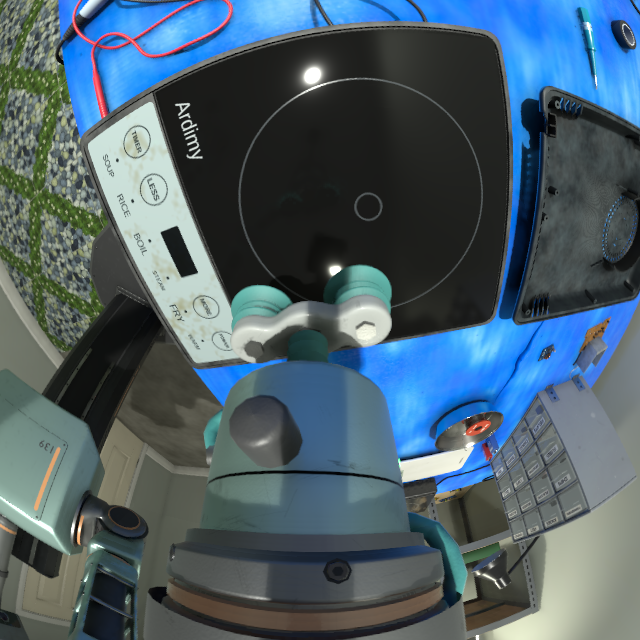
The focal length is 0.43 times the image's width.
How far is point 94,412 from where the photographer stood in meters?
0.533

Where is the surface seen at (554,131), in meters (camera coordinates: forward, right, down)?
(0.148, 0.223, -0.179)

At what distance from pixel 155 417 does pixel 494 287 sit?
237.9 cm

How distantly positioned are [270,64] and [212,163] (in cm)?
8.2

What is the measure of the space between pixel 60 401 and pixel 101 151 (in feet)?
2.319

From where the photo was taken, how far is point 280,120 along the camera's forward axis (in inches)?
5.83

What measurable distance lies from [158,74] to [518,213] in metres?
0.400

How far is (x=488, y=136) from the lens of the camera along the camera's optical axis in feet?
0.478

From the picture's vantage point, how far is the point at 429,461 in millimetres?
581

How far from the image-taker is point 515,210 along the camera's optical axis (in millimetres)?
237

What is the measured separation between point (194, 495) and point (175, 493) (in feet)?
0.849

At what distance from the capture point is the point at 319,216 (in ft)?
0.632

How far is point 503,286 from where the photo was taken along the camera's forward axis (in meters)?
0.299

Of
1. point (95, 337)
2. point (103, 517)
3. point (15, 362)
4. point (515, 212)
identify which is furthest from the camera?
point (15, 362)

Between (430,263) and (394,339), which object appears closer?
(430,263)

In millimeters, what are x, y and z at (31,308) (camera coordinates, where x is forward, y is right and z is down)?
(1178, -2052, -82)

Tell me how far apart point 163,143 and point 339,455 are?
0.723 feet

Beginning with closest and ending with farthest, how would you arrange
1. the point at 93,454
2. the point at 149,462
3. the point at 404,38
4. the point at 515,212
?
the point at 404,38
the point at 515,212
the point at 93,454
the point at 149,462

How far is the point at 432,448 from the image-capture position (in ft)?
1.872

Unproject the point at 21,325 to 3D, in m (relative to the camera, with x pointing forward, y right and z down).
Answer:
(1.111, -2.109, 0.039)

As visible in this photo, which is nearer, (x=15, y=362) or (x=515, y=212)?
(x=515, y=212)

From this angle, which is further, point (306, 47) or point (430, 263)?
point (430, 263)

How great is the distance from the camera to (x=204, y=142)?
154mm
